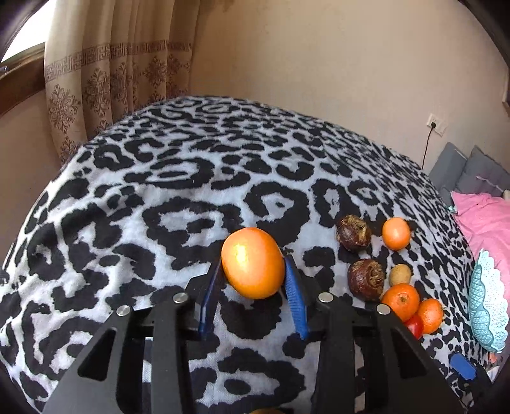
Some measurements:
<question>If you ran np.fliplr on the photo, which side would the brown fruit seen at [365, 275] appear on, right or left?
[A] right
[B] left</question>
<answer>[B]</answer>
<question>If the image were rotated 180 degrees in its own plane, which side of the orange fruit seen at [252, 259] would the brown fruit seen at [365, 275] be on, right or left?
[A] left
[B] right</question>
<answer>[A]</answer>
